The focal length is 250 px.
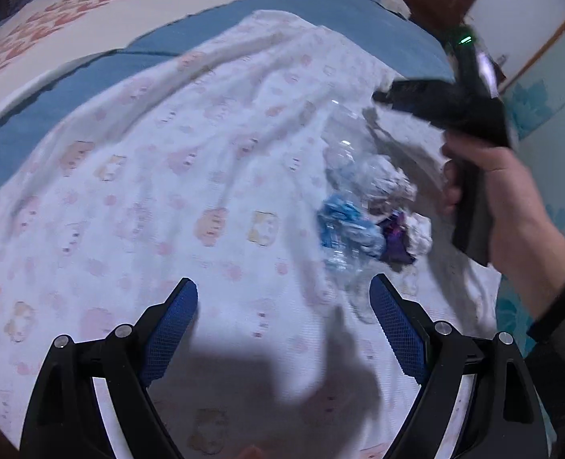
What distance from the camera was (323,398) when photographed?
126 millimetres

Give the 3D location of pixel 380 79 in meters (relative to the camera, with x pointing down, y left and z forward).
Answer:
(-0.281, -0.186, 0.375)

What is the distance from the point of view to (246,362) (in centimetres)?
13.0

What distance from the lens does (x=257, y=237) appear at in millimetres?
175

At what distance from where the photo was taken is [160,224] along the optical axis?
0.156 metres

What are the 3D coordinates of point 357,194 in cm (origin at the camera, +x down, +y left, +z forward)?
(-3.1, -6.7, 21.1)

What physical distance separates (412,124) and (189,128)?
0.329 meters

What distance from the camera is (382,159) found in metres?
0.199

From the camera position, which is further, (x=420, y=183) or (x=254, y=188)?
(x=420, y=183)

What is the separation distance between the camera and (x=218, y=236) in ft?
0.544

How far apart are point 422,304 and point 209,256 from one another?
0.583 ft

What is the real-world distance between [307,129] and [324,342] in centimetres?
20.3

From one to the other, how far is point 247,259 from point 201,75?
0.212 metres

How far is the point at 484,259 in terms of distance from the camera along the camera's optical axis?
0.497 ft

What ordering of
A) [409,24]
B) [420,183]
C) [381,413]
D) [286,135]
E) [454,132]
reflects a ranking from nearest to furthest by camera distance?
[381,413] → [454,132] → [286,135] → [420,183] → [409,24]

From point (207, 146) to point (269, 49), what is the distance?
0.195 m

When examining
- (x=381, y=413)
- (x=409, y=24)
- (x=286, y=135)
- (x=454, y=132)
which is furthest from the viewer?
(x=409, y=24)

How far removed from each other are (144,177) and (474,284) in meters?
0.341

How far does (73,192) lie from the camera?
13.9 centimetres

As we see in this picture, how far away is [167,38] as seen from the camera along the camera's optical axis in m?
0.255

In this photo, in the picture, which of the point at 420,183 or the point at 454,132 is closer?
the point at 454,132

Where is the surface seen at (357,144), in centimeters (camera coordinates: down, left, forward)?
(-9.6, -8.6, 25.9)
